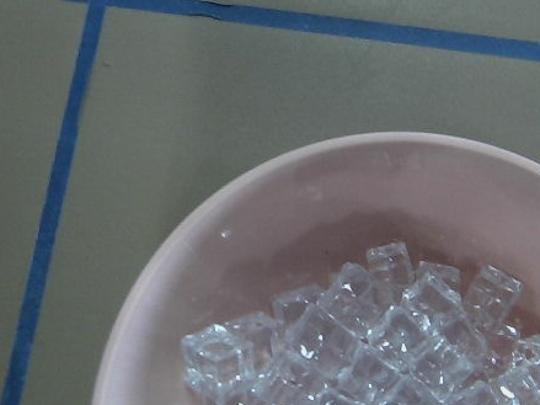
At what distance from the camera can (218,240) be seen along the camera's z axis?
0.210 m

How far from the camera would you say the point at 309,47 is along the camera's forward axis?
11.88 inches

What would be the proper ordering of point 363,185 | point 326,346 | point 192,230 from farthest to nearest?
1. point 326,346
2. point 363,185
3. point 192,230

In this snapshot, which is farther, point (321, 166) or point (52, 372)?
point (52, 372)

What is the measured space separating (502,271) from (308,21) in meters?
0.162

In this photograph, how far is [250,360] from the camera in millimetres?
238

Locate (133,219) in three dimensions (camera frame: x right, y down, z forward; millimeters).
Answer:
(-70, 9, 296)

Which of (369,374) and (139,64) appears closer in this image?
(369,374)

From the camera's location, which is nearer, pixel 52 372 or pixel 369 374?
pixel 369 374

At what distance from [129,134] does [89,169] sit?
2.8cm

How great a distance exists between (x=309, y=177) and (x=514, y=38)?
0.541ft

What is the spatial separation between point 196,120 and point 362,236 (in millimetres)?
110

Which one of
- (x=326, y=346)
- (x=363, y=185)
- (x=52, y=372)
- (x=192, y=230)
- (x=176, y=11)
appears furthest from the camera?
(x=176, y=11)

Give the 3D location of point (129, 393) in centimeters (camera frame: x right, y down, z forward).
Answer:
(-4.9, 6.6, 20.0)

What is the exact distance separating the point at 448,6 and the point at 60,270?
0.245 meters

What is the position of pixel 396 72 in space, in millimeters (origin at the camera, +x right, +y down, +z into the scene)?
(67, -69, 297)

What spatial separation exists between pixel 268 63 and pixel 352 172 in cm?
11.9

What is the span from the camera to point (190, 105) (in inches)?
11.90

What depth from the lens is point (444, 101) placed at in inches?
11.52

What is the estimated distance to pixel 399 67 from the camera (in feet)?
0.974

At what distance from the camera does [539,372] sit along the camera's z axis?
0.226m

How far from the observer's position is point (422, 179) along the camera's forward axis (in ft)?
0.688

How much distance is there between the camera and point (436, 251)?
25.3 centimetres
